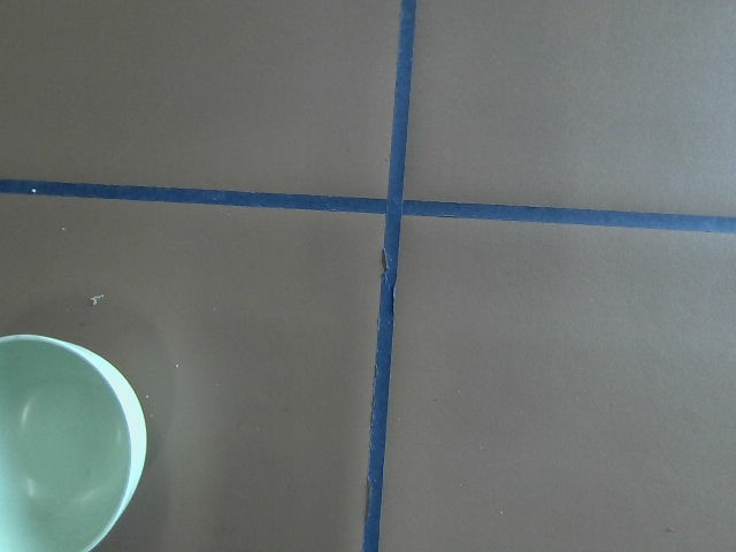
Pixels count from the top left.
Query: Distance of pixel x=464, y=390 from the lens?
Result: ~34.7 cm
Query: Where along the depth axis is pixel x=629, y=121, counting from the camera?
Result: ~34.8 cm
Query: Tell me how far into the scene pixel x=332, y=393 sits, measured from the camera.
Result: ~35.2 cm
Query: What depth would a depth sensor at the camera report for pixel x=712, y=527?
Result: ~33.2 cm
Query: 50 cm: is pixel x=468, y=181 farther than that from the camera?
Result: No
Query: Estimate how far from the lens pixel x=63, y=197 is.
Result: ~37.2 cm
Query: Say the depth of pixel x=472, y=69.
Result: ~35.6 cm
